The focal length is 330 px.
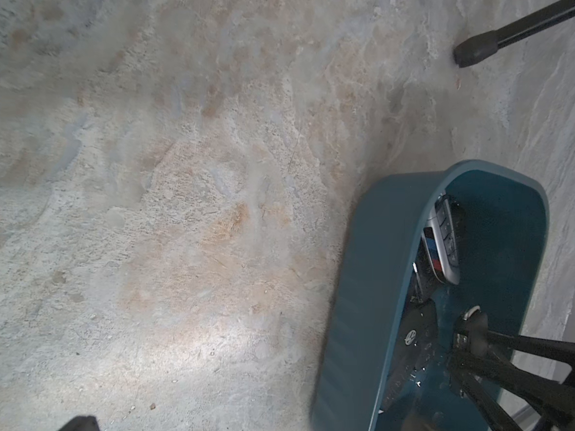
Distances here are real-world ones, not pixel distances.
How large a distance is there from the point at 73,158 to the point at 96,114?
0.022 m

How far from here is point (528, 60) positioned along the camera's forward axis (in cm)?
34.4

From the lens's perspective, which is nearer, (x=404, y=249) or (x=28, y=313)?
(x=28, y=313)

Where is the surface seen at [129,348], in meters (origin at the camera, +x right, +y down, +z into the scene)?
(-0.089, 0.071, 0.172)

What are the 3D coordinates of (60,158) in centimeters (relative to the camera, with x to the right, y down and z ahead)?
(-10.5, -2.5, 14.3)

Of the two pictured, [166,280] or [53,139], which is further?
[166,280]

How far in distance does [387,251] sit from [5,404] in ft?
0.720

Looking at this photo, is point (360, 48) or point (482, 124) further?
point (482, 124)

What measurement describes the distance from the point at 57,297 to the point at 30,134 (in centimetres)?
7.3

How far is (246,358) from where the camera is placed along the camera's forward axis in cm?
21.8

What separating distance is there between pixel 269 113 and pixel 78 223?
0.119 meters

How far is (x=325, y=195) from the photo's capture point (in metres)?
0.234

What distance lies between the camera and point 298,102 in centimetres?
21.0

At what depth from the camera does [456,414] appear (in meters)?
0.315

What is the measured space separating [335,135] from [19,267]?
19.5 cm

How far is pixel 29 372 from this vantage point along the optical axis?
0.478ft

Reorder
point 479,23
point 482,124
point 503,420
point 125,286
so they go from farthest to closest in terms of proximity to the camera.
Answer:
1. point 482,124
2. point 479,23
3. point 503,420
4. point 125,286

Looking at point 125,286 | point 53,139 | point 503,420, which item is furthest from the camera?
point 503,420

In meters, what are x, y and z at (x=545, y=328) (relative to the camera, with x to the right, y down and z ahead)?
(0.370, 0.156, 0.506)

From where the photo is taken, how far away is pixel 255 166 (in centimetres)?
20.0

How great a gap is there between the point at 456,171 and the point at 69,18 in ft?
0.681

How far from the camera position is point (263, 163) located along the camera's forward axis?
20.2 centimetres

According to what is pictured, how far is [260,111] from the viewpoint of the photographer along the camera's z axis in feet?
0.644
